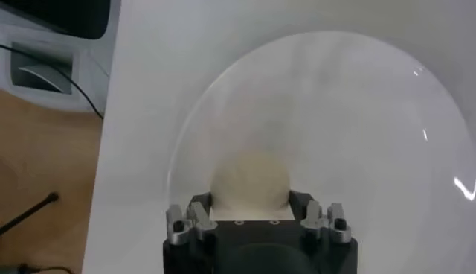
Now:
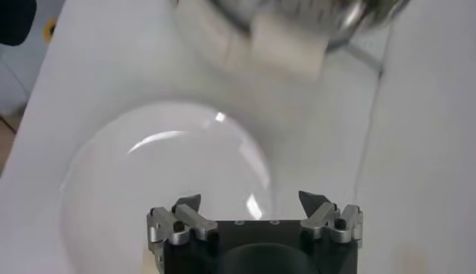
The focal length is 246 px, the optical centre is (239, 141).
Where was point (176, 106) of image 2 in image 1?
[313, 39]
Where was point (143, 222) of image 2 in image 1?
hidden
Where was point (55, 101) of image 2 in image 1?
[142, 61]
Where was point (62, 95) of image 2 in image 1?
[149, 51]
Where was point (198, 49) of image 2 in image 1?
out of view
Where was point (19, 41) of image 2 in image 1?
[101, 33]
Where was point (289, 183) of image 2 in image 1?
out of view
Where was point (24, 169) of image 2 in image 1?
[119, 158]
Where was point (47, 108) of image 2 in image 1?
[135, 71]
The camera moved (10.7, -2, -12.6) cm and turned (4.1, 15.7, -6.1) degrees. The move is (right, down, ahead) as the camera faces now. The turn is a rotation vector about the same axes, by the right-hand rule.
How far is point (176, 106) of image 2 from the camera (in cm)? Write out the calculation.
Same point in image 1: (313, 39)
Lens distortion: small
With the camera's turn undone = (313, 39) rotated by (-4.1, -15.7, 6.1) degrees = (251, 68)
Parallax in x = 251 - 176 = 75 px
Pixels from centre = 251 - 239 = 12 px
Depth = (focal length * move right - pixels from centre * move ahead) / parallax = (246 * 10.7 - 12 * (-12.6)) / 75 = (2632.2 - (-151.2)) / 75 = 2783.4 / 75 = 37.1 cm
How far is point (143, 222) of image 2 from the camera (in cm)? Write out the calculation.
Same point in image 1: hidden, so can't triangulate
Estimated depth ~ 37.2 cm
